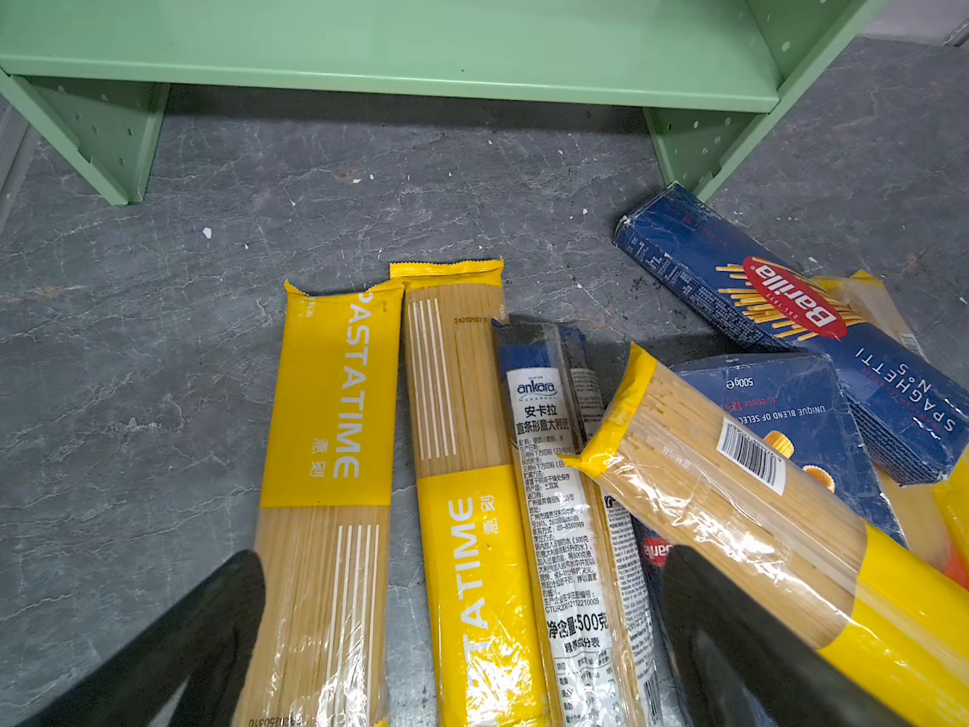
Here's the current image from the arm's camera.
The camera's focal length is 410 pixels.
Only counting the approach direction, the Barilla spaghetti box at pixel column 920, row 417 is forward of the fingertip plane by sixteen centimetres.
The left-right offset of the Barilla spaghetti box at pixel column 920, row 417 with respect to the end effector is thirty-one centimetres right.
